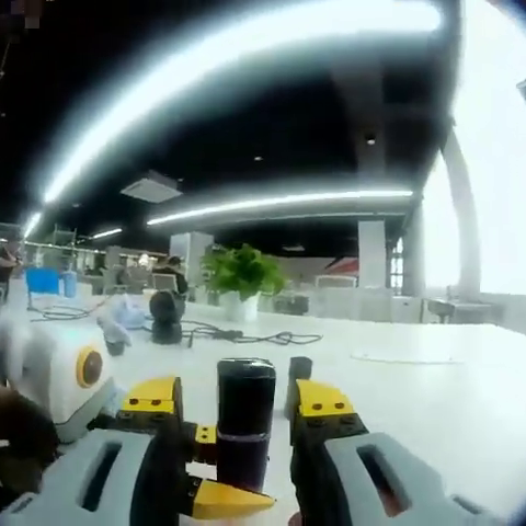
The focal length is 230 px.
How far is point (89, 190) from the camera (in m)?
3.606
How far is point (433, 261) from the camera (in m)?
2.712
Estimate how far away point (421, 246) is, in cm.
336.0
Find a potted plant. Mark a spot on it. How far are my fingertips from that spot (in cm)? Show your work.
Where the fingertips would meet: pixel (264, 364), depth ≈ 12.8 cm
Potted plant: pixel (242, 273), depth ≈ 88.1 cm
Ahead = object depth − fingertip depth = 88.1 − 12.8 = 75.3 cm
Right of the fingertips ≈ -2.2 cm
Down from the fingertips ≈ -4.3 cm
Straight-line distance = √(ahead² + right² + down²) = √(75.3² + (-2.2)² + (-4.3)²) = 75.5 cm
